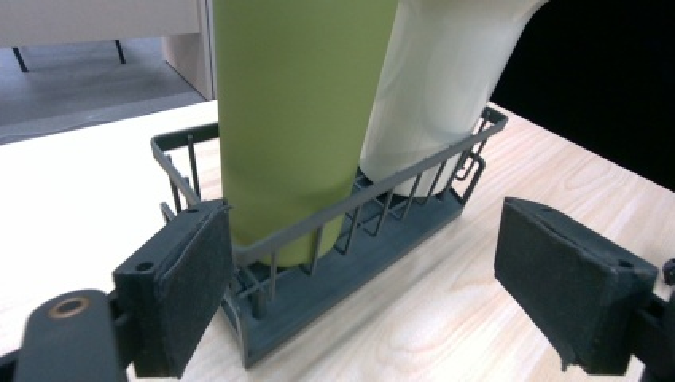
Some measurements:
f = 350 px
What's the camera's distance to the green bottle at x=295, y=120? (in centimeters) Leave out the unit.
12.8
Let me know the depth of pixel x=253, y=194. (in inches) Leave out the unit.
6.0
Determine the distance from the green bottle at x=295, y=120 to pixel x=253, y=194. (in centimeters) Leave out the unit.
4.3
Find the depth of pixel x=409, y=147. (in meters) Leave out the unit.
0.230
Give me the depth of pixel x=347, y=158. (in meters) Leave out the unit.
0.154
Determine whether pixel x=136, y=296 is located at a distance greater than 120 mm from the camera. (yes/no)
No
